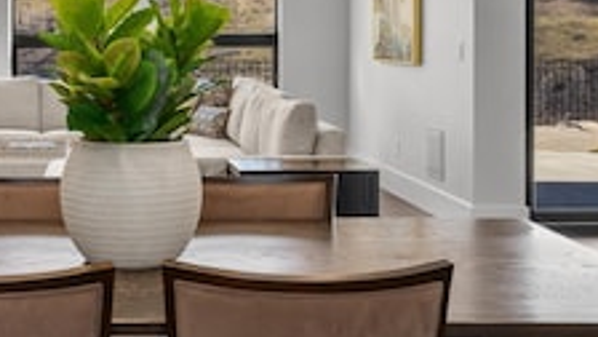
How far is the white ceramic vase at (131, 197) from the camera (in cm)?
211.9
